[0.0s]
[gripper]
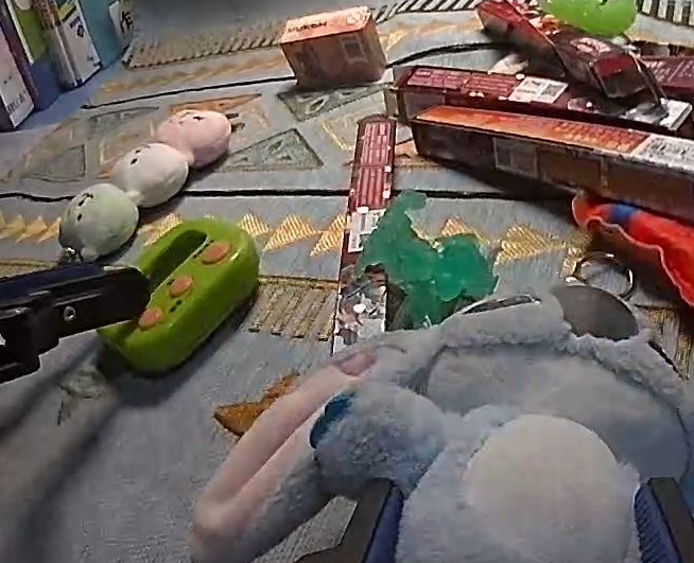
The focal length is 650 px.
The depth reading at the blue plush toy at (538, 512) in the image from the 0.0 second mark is 9.9 cm.
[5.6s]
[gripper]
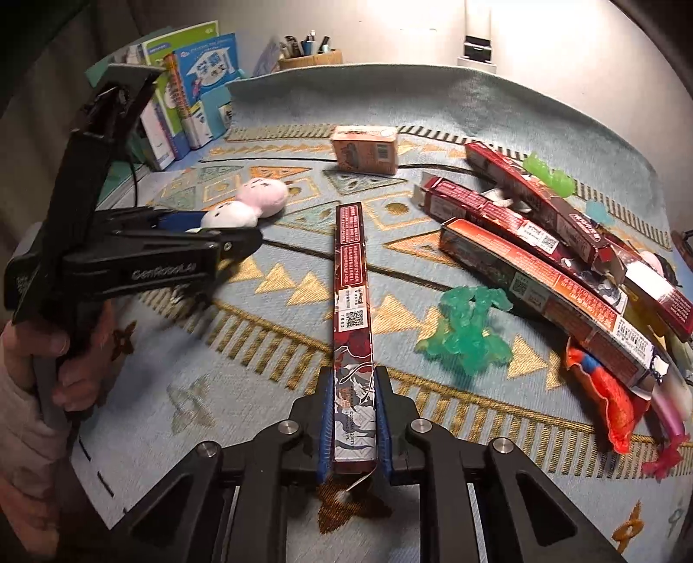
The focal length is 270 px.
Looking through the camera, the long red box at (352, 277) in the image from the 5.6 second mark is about 14.4 cm away.
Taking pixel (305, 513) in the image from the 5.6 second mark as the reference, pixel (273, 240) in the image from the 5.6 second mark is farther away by 9.8 cm.
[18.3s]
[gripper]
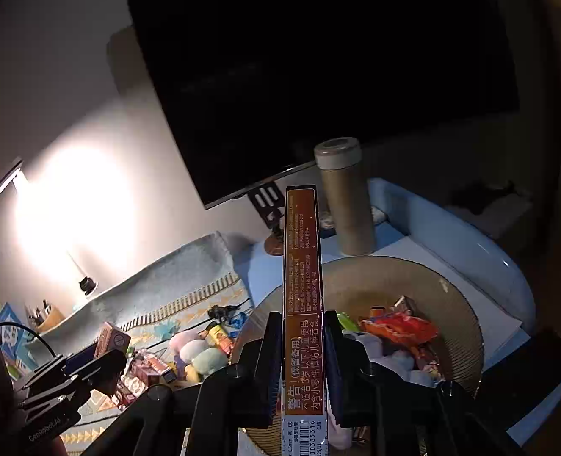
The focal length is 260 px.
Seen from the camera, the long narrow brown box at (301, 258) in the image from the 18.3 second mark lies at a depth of 12.6 cm.
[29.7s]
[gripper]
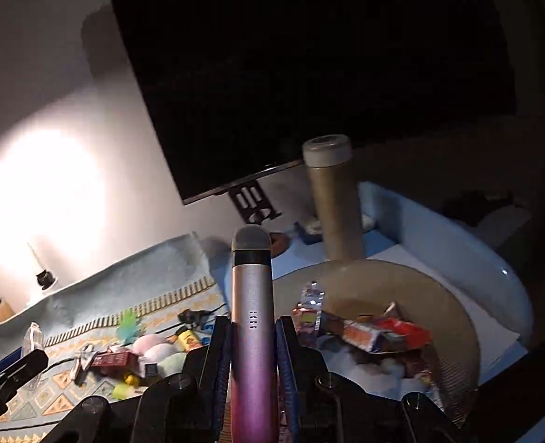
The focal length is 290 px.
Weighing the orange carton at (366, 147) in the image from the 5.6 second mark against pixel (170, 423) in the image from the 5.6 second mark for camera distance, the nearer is pixel (170, 423) in the image from the 5.6 second mark.
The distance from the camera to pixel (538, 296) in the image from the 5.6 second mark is 12.1 cm.
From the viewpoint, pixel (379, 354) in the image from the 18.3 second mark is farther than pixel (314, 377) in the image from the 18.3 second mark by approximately 12.9 cm.
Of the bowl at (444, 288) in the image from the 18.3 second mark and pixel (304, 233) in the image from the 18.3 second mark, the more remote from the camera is the bowl at (444, 288) in the image from the 18.3 second mark.
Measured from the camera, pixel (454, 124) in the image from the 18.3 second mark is 47.1 cm away.
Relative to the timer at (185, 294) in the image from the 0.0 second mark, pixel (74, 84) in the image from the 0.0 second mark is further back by 36.9 cm.
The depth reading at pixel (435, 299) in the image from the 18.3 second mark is 26.6 cm.
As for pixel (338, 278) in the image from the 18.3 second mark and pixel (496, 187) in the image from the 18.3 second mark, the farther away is pixel (496, 187) in the image from the 18.3 second mark.
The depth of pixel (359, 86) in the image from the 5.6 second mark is 24.2 cm.
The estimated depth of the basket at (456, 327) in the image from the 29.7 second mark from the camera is 22.9 cm.
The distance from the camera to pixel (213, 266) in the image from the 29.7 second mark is 56.3 cm.
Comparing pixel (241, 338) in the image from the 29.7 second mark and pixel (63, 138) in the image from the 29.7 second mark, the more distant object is pixel (63, 138) in the image from the 29.7 second mark.
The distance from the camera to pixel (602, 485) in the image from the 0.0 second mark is 10.2 cm.
